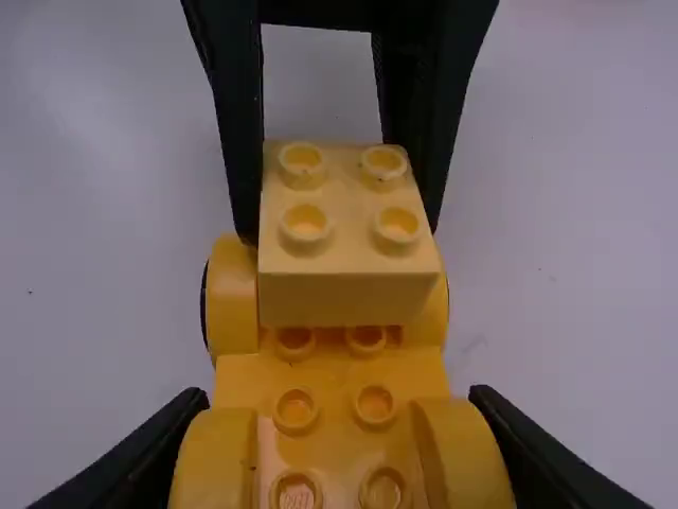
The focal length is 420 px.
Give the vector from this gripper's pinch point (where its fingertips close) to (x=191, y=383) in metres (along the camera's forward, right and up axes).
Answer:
(0.016, -0.041, 0.002)

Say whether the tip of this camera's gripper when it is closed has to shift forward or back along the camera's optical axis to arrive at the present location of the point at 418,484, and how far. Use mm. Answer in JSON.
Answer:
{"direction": "back", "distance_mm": 21}

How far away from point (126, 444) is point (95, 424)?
0.047 m

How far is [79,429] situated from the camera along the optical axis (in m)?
0.102

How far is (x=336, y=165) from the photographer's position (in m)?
0.088

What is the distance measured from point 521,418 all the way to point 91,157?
0.182 m

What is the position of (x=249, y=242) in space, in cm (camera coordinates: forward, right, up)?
(8.9, -1.9, 0.4)

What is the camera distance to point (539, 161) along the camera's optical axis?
183mm

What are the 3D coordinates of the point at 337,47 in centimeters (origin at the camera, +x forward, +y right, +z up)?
(25.0, -0.2, 12.8)

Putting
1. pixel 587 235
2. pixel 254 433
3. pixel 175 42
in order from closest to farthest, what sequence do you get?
1. pixel 254 433
2. pixel 587 235
3. pixel 175 42

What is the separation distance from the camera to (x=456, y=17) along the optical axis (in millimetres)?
79

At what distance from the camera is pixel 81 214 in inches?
5.90

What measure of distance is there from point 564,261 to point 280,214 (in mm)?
113

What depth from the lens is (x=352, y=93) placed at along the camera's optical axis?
21.4 cm

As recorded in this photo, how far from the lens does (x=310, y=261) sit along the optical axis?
73 millimetres

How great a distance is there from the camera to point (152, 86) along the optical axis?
211 millimetres

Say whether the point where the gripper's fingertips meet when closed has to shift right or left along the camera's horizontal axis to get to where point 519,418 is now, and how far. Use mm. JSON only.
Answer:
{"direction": "right", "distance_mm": 32}

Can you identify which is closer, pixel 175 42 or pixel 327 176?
pixel 327 176

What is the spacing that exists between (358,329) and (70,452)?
0.250 ft

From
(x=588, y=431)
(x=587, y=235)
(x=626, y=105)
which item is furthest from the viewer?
(x=626, y=105)

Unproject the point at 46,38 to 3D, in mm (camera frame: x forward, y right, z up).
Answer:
(240, -172, 129)

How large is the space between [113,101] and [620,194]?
0.234m

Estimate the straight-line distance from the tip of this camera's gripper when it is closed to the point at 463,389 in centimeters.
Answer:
3.8

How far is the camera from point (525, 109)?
212 mm

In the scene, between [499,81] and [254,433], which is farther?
[499,81]

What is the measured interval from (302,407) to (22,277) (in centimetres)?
10.8

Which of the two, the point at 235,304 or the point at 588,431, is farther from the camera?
the point at 588,431
